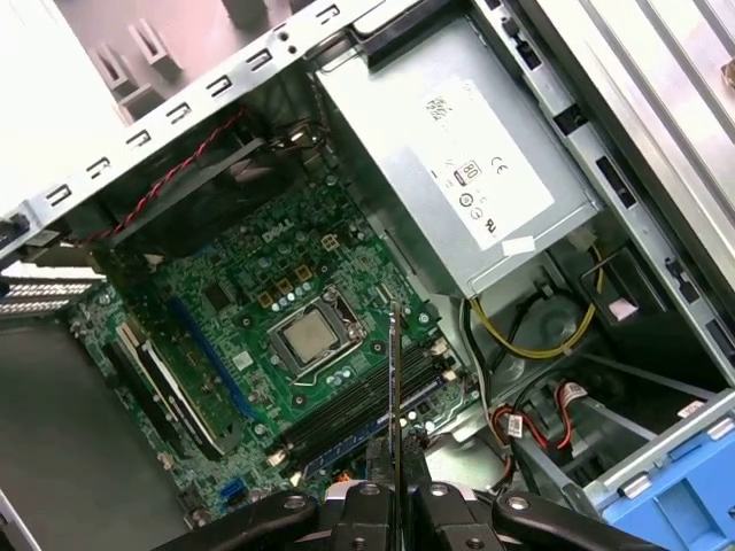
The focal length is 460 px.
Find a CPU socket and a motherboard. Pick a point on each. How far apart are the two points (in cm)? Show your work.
CPU socket: pixel (323, 330), depth ≈ 35.5 cm
Motherboard: pixel (241, 349), depth ≈ 36.1 cm
Offset in the image plane ≈ 6.7 cm
Depth offset = 36.1 - 35.5 = 0.6 cm
Total distance = √(offset in the image plane² + depth offset²) = √(6.7² + 0.6²) = 6.7 cm
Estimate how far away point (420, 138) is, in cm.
22.0
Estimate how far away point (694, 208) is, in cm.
20.6
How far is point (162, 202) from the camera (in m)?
0.218
